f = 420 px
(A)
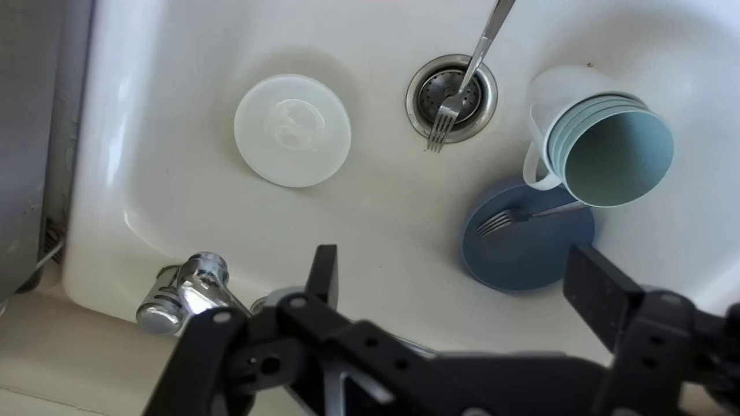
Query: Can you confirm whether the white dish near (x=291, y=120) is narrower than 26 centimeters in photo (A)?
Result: yes
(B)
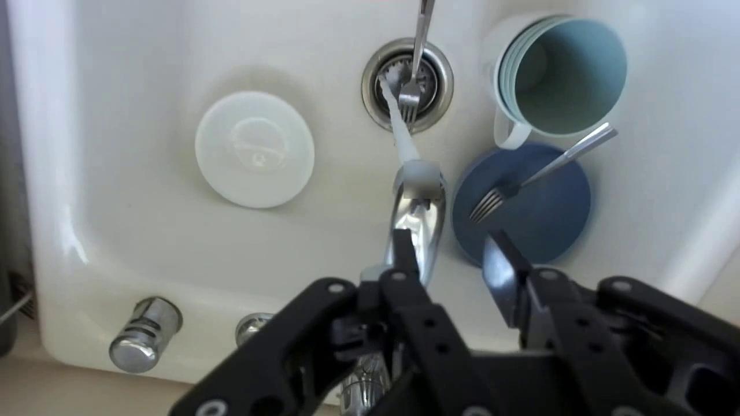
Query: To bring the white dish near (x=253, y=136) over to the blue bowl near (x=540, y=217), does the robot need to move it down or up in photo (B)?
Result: down
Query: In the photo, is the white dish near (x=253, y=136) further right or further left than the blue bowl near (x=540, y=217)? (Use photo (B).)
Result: left
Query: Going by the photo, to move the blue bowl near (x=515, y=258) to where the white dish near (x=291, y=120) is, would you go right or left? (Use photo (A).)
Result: left
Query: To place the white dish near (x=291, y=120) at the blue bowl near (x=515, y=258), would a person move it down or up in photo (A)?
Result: down
